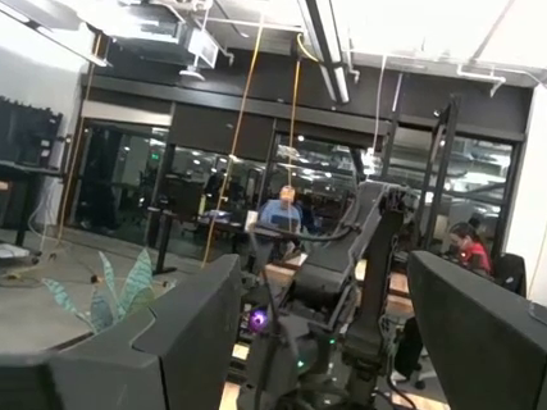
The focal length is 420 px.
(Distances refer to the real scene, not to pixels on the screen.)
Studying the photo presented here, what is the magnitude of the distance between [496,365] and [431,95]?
4774mm

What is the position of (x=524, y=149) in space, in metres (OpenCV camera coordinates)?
(2.567, -0.570, 4.132)

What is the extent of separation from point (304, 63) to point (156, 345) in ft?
15.791

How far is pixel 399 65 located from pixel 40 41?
378.7 cm

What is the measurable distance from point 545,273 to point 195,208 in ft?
11.384

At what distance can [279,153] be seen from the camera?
462.8 centimetres

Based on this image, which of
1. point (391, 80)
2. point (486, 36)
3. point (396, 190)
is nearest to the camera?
point (396, 190)

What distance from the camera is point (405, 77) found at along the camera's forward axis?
443.5cm

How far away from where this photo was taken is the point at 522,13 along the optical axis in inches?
122.79

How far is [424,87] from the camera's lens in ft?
14.426

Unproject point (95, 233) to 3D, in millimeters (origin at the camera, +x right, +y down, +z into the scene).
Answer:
(-2089, 337, 4928)

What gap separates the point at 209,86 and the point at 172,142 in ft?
2.562

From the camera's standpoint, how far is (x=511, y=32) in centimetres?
338.4

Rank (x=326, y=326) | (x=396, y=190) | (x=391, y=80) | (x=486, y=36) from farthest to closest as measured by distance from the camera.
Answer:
1. (x=391, y=80)
2. (x=486, y=36)
3. (x=396, y=190)
4. (x=326, y=326)

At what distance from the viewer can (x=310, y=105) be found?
15.102 ft

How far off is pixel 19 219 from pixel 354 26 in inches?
148.97

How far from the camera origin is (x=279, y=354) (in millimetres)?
437

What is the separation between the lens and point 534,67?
385.0 cm

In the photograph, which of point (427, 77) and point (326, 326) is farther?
point (427, 77)

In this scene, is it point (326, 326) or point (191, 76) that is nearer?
point (326, 326)

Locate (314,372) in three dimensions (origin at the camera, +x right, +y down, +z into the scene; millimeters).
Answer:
(48, 193, 480)

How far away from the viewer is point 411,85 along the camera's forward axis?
442.6cm

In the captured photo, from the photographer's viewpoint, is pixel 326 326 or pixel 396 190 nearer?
pixel 326 326
